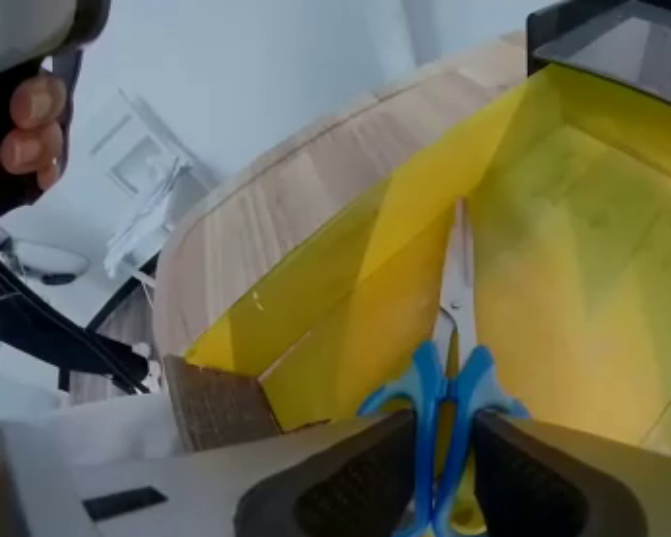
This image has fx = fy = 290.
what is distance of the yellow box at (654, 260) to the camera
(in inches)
3 inches
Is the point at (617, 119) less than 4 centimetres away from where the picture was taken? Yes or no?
no
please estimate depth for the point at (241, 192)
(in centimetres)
27 centimetres
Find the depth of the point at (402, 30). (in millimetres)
855 millimetres
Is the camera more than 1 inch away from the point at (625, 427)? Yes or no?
yes
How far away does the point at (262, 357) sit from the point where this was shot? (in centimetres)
16 centimetres
